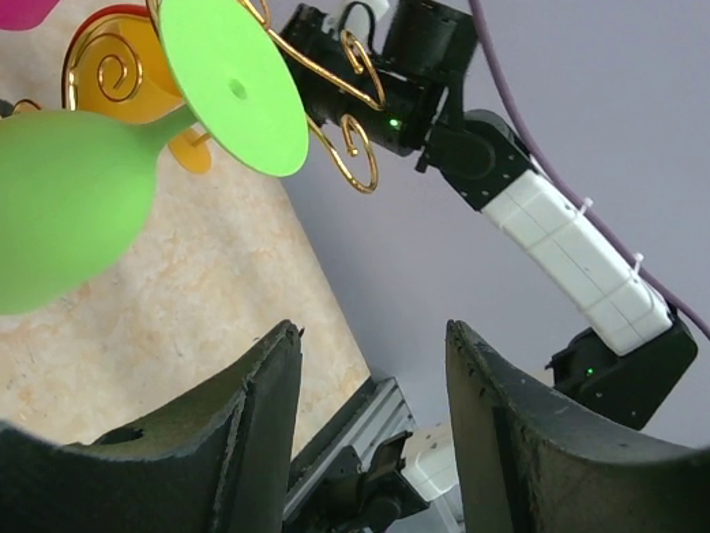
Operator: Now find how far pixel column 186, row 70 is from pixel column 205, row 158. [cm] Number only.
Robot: 58.7
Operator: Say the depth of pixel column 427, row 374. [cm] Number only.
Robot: 91.7
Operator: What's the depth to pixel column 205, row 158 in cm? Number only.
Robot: 72.6
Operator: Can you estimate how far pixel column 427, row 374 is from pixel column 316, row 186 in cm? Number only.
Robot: 37.6
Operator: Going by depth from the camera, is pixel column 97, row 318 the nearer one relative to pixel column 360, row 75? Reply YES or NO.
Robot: NO
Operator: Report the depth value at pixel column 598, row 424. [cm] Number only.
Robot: 7.8
